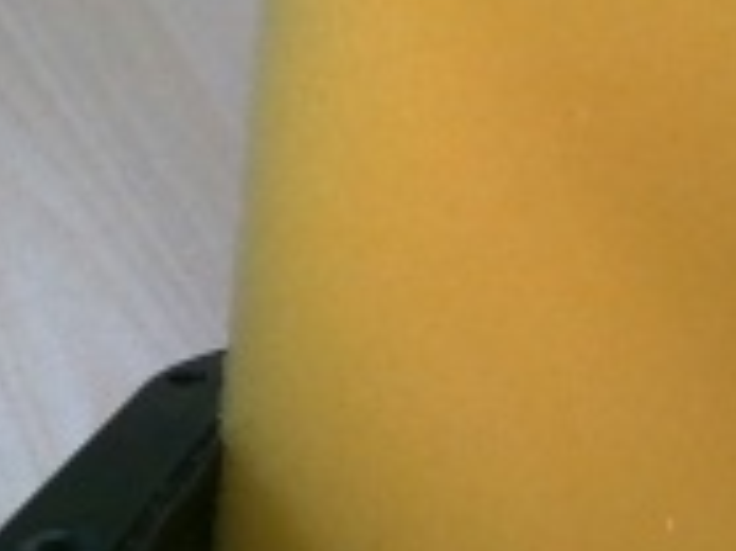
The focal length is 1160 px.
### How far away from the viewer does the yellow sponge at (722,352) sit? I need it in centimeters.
Approximately 7.2 centimeters.

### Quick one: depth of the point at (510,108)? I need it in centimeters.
Maybe 7.6 centimeters.

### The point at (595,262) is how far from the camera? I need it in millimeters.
About 74 millimeters from the camera.

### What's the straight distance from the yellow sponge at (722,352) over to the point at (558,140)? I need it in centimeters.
I'd say 1.8 centimeters.

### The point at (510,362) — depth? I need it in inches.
The point at (510,362) sits about 2.9 inches away.

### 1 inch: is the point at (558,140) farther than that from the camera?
Yes.

